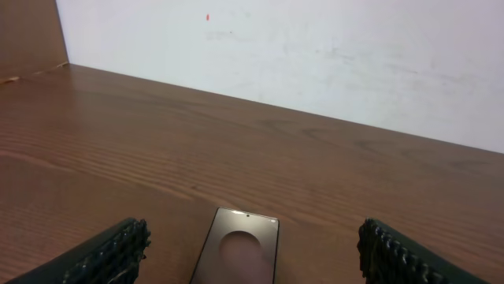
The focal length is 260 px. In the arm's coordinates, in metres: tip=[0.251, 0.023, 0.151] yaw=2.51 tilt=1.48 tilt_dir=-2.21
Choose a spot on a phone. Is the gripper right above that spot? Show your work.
Phone: at (237, 260)
Where the gripper would land: below the picture
Gap right in the picture ≈ 0.010 m
Gap up in the picture ≈ 0.095 m
Picture right, in the arm's axes = (cos(yaw), sin(yaw)) = (cos(2.51), sin(2.51)) = (-0.807, 0.590)
Picture up, in the arm's axes = (-sin(yaw), cos(yaw)) = (-0.590, -0.807)
Move = gap right · picture right + gap up · picture up = 0.010 · (-0.807, 0.590) + 0.095 · (-0.590, -0.807) = (-0.064, -0.071) m
Goal = tip + move = (0.251, 0.023) + (-0.064, -0.071) = (0.187, -0.048) m
Distance to move = √((-0.064)² + (-0.071)²) = 0.096 m
Lined up (within 0.02 m)? 0.096 ≥ 0.02, so no
